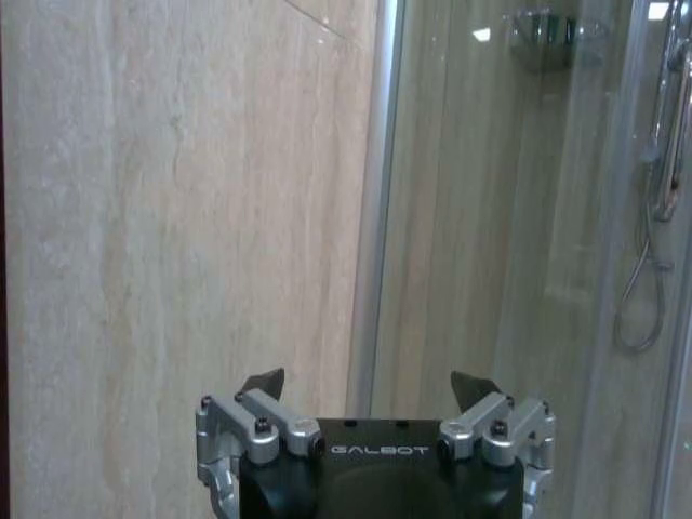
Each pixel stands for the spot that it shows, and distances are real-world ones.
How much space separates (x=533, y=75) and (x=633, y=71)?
4.69 inches

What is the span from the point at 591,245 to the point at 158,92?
0.570 meters

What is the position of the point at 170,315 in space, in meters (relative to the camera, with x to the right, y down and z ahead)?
(-0.234, 0.051, 0.461)

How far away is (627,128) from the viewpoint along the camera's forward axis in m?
0.447

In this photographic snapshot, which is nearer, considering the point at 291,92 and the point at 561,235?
the point at 561,235

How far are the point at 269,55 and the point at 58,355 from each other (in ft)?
1.262

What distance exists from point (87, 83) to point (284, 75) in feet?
0.829

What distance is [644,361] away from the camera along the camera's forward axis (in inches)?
17.54

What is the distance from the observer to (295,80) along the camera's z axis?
551mm

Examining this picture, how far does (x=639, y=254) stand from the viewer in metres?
0.444

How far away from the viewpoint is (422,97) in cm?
63.7

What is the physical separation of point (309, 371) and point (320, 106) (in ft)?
1.147

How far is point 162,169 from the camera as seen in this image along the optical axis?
1.420 feet

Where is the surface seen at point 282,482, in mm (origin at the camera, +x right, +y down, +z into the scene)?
(-22, 55, 118)

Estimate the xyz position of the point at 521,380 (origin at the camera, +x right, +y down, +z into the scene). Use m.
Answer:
(0.258, 0.132, 0.527)

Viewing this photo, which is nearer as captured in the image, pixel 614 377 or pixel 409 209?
pixel 614 377

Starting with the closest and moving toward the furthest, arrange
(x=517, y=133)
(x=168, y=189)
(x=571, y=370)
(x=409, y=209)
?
(x=168, y=189), (x=571, y=370), (x=517, y=133), (x=409, y=209)

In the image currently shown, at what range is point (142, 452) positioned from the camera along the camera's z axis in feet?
1.503

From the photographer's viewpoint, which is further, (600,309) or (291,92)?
(291,92)

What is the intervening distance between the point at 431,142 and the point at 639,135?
0.288 metres

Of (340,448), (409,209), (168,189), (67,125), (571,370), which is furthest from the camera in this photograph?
(409,209)

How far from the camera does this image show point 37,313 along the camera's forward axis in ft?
1.204

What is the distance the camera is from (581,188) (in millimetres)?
480
